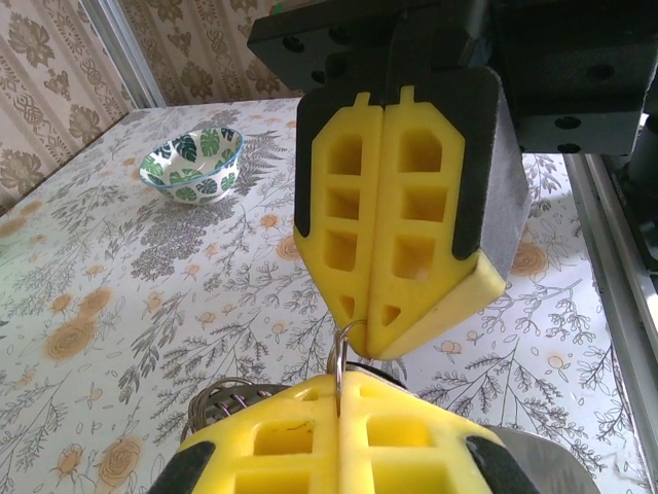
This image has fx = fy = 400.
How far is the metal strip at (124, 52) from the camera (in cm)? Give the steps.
True size ≈ 5.4 cm
Edges: (111, 59), (138, 45)
Size in the image = √((138 - 111)² + (59 - 45)²) = 30 px
Distance = focal length · true size / size in the image = 400 · 5.4 / 30 = 72.0 cm
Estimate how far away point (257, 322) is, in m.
0.334
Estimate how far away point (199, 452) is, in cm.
6.2
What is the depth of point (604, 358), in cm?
26.1
